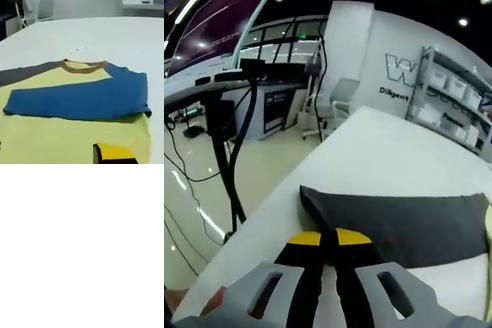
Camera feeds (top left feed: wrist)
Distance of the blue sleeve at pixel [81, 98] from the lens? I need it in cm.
Approx. 31.8 cm.
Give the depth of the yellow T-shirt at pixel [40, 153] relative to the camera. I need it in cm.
Approx. 21.8 cm.
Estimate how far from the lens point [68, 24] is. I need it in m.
Approx. 0.921 m.
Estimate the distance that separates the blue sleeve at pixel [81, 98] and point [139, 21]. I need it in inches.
Approx. 29.3 in.
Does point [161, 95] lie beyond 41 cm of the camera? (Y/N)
N.
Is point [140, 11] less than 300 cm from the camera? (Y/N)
Y.
